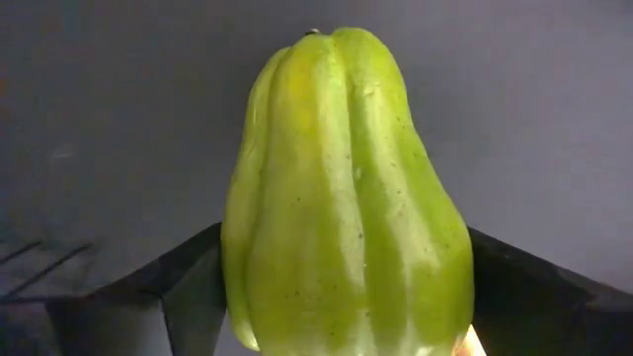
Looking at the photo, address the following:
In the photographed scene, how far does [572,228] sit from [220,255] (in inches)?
7.70

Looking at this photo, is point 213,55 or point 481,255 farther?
point 213,55

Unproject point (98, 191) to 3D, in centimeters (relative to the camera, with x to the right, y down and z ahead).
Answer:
(-13.1, 0.7, 18.8)

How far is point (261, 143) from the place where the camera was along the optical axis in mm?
82

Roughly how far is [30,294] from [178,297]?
0.808 feet

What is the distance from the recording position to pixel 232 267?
8.3cm

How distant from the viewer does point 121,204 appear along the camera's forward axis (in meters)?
0.190

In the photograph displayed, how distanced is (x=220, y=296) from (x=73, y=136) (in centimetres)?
15.2

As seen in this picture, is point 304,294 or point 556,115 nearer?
point 304,294

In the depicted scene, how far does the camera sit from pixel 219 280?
82 mm

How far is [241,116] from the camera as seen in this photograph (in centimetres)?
16.4

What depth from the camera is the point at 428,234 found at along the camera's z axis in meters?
0.076

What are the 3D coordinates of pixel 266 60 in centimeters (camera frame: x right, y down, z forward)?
(-2.5, -5.7, 15.2)

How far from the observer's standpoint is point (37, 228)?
7.94 inches

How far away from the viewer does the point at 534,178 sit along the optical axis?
169 millimetres

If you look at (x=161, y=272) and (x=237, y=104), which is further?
(x=237, y=104)
